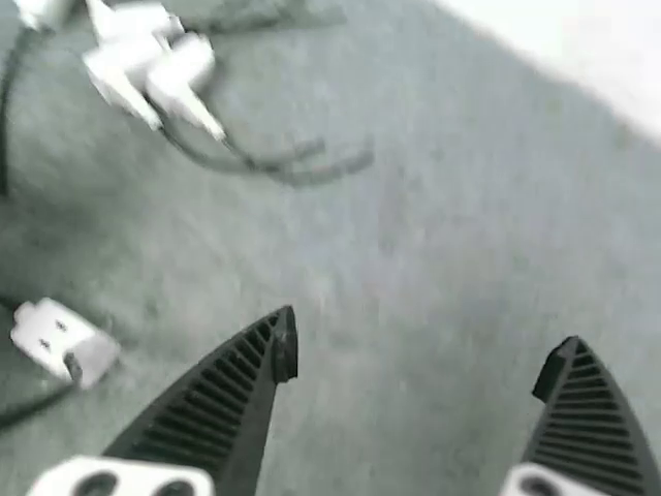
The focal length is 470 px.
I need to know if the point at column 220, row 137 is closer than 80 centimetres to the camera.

yes

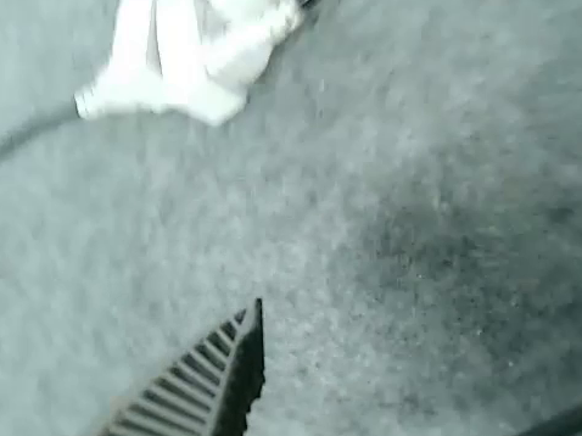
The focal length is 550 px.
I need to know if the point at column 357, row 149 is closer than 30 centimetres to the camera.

yes

